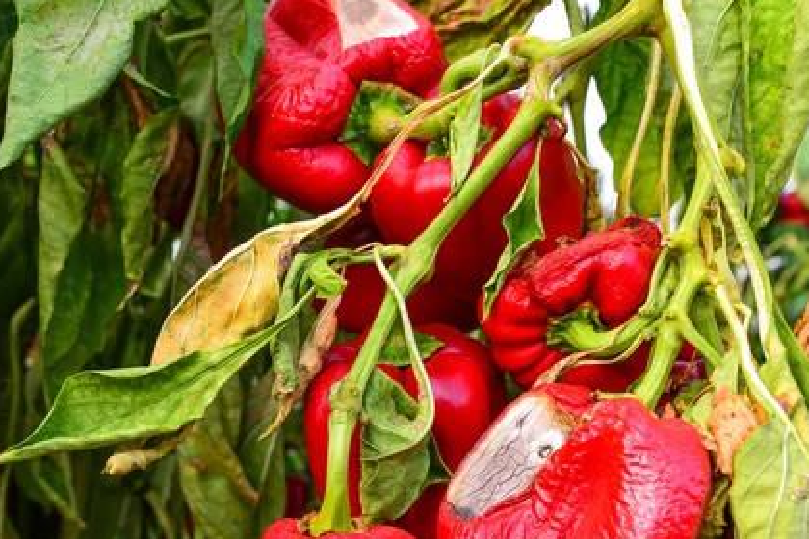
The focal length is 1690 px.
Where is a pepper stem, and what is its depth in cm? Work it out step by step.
Pixel: (388, 310)
Edge pixels: (311, 530), (526, 99)
Size in the image = √((526 - 311)² + (530 - 99)²) = 482 px
Actual size ≈ 15.3 cm
Distance from the camera = focal length × actual size / size in the image = 1690 × 15.3 / 482 = 53.6 cm
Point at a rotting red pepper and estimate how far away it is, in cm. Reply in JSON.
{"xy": [451, 430], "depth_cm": 59.4}
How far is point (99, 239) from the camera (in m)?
0.69
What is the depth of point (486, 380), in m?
0.60
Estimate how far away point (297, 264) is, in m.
0.54
